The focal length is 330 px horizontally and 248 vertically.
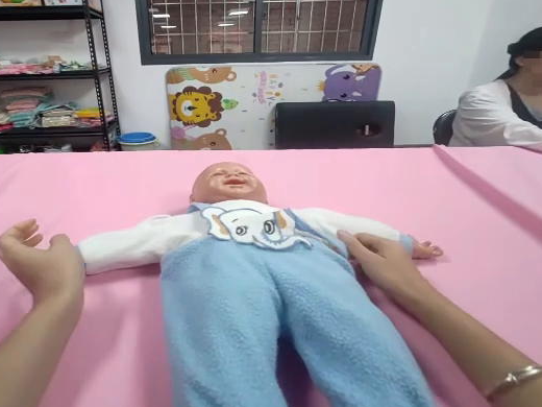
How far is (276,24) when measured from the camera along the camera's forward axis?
2.417 meters

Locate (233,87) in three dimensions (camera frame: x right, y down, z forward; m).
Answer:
(-0.237, -1.066, 2.194)

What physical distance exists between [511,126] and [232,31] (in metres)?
1.984

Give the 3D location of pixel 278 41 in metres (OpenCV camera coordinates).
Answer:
(0.103, -1.726, 2.476)

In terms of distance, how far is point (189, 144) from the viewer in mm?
2364

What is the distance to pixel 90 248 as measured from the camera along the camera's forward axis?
0.407 meters

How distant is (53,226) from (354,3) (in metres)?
2.847

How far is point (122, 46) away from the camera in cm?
195.4

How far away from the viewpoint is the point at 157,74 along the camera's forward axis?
6.560ft

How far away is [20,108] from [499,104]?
266.1cm

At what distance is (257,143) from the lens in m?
2.509

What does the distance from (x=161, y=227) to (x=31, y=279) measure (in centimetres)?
16.0

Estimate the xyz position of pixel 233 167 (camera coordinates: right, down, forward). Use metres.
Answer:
(-0.055, -0.071, 0.507)

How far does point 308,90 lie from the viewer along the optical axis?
2.416 m

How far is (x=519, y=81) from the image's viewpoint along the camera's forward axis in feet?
4.104

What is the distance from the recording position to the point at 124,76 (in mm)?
2032

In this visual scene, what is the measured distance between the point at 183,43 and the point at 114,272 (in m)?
2.458
